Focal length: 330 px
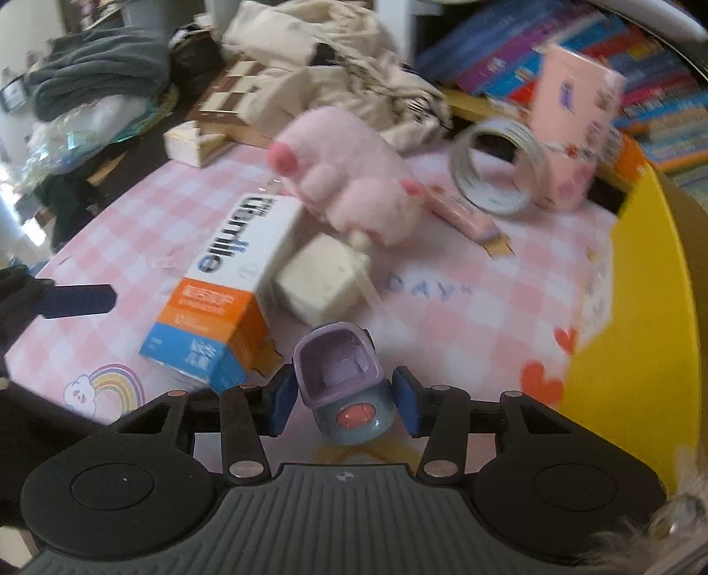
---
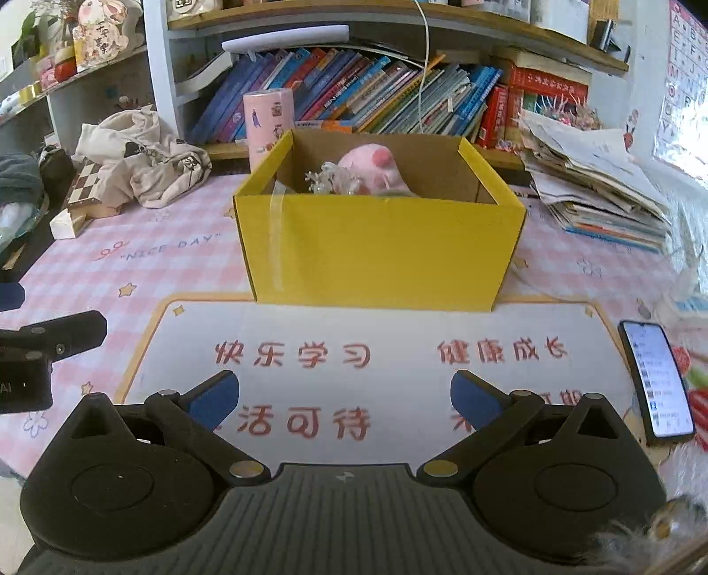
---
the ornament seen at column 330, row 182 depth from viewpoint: 34.5 centimetres.
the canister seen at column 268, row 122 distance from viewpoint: 45.8 centimetres.
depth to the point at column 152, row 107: 54.7 centimetres.
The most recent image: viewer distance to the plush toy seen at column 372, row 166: 36.6 centimetres.
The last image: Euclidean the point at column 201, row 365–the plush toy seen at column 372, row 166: 28.2 centimetres.
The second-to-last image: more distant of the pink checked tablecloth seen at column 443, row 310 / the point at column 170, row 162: The point at column 170, row 162.
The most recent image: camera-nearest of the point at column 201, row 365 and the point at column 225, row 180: The point at column 201, row 365.
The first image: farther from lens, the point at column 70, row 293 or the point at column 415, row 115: The point at column 415, row 115.
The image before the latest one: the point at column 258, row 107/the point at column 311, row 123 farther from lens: The point at column 258, row 107.
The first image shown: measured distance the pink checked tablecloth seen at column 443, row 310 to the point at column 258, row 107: 25.3 centimetres.
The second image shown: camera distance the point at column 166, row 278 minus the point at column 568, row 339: 7.7 centimetres.
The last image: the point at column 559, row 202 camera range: 45.2 centimetres.
